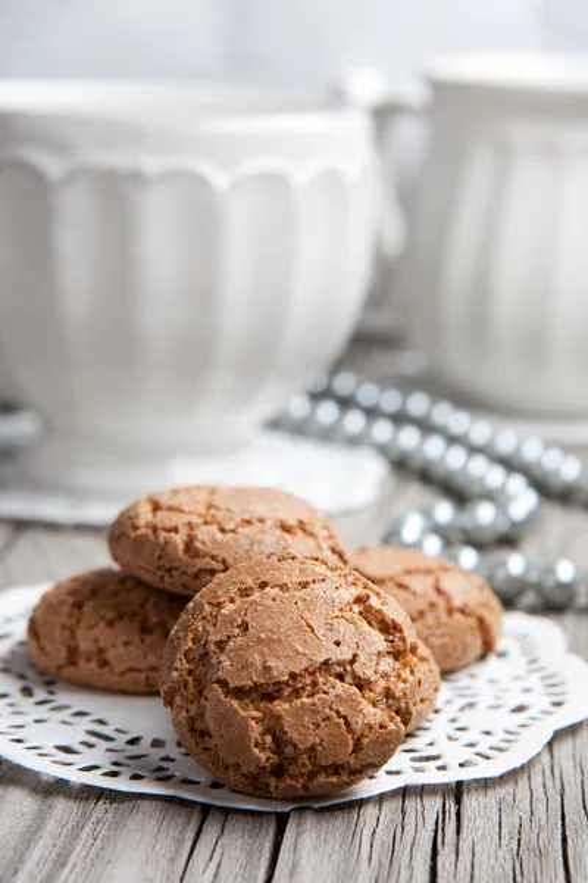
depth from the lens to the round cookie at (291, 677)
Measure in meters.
0.381 m
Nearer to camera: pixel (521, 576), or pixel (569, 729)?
pixel (569, 729)
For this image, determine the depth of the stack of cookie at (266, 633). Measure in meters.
0.385 m
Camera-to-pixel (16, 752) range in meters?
0.396 m
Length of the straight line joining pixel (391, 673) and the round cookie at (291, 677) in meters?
0.019 m
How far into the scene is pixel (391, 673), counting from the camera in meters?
0.388 m
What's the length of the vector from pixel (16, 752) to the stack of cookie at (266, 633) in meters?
0.051 m
